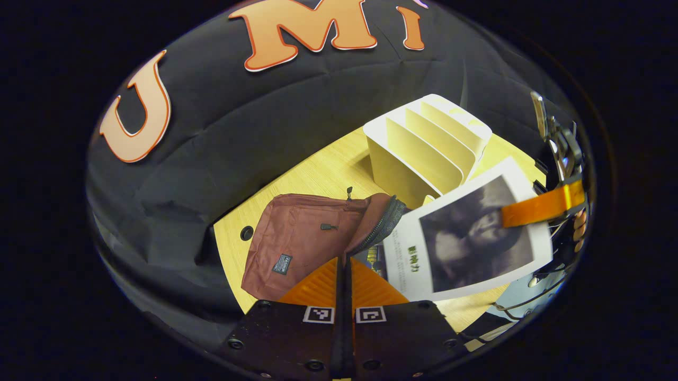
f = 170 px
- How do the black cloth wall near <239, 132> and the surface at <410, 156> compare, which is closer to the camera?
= black cloth wall near <239, 132>
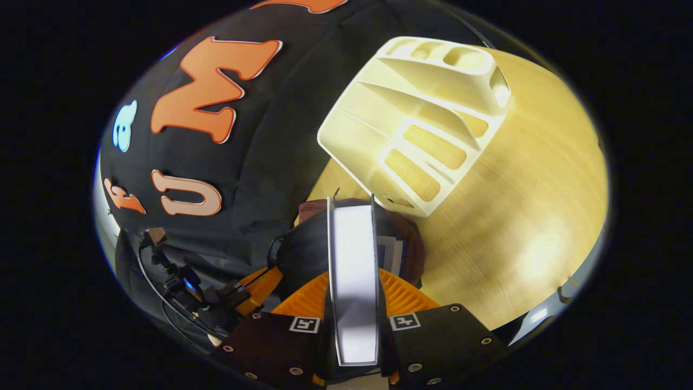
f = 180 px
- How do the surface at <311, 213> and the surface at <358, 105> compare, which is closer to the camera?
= surface at <358, 105>
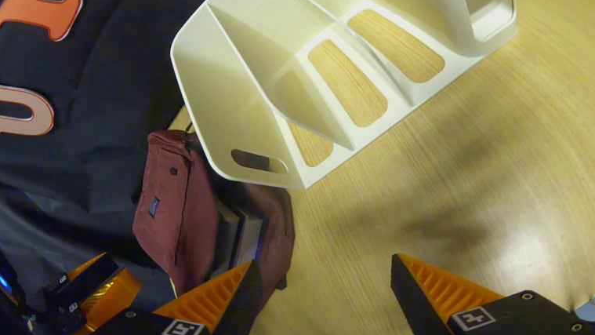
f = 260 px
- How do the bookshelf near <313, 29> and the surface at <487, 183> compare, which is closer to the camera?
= surface at <487, 183>
